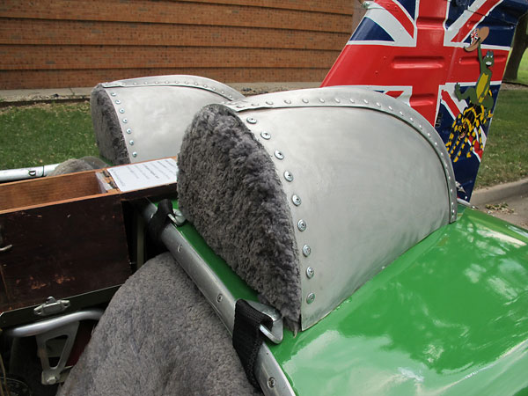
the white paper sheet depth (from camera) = 4.5 feet
